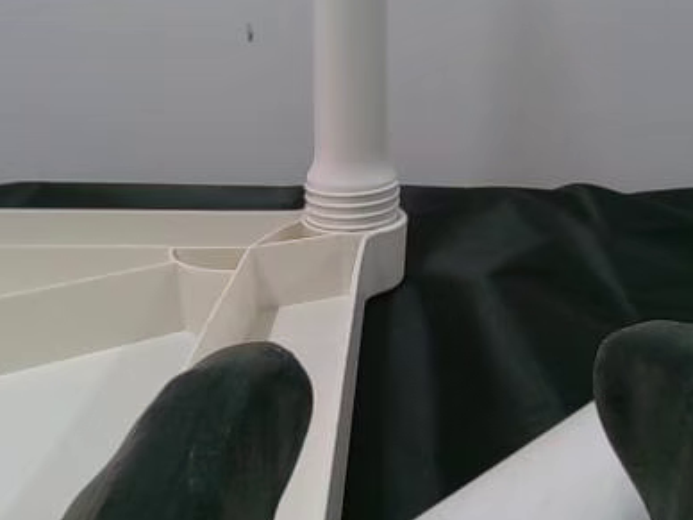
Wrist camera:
Can you tell how far the point at <399, 463> is from the camera, in millimetres? Roughly is fine.
=> 222 mm
distance from camera to the point at <133, 322>, in millimetres? Roughly is fine.
=> 323 mm
Judging by depth only, is the point at <536, 288> nearer to the viewer than the point at <597, 13>? Reply YES or NO.
=> YES
Depth to the point at <618, 277>, please. Answer in millimetres. Roughly is fine.
=> 372 mm
please estimate depth for the point at <645, 343>
Answer in millimetres. Roughly is fine.
=> 88 mm
What's the camera's distance to the point at <520, 61>, in millimetres? Roughly is fine.
=> 546 mm
If you stretched a string from the point at <133, 322> straight to the point at <536, 288>, how long would it be, in millimetres? Roughly is fine.
=> 193 mm
need distance the point at <399, 463> to the point at <645, 343>
Answer in millimetres. Roughly is fine.
=> 146 mm
